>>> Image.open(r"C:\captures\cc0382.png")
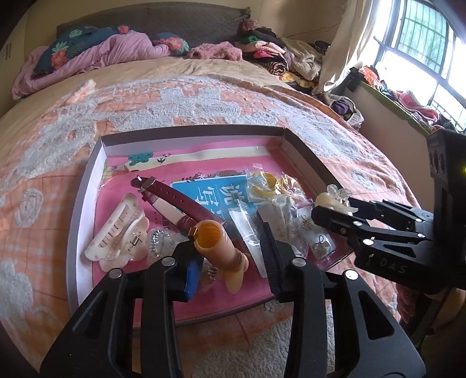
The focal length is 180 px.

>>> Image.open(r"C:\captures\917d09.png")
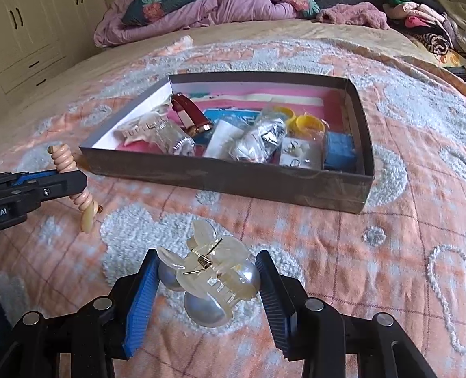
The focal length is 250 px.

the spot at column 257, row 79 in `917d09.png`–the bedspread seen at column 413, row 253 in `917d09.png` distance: 319mm
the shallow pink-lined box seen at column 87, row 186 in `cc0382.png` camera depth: 146mm
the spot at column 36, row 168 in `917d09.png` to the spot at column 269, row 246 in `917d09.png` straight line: 370mm
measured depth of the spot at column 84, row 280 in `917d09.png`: 173mm
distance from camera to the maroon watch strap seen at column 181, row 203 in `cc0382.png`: 141mm
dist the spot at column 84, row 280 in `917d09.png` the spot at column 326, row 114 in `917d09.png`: 336mm
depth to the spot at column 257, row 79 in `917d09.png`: 361mm
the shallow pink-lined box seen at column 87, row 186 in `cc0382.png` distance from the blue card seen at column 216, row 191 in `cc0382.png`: 148mm
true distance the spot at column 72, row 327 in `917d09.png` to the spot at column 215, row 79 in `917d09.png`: 394mm
